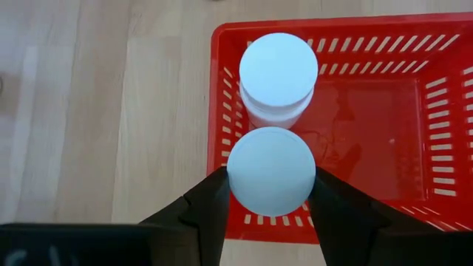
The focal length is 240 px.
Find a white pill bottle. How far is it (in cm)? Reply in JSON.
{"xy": [278, 63], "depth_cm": 10.6}
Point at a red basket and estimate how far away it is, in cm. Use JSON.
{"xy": [383, 126], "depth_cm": 16.3}
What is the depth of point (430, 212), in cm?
14.4
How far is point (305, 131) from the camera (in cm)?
16.8
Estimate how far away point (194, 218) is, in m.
0.060
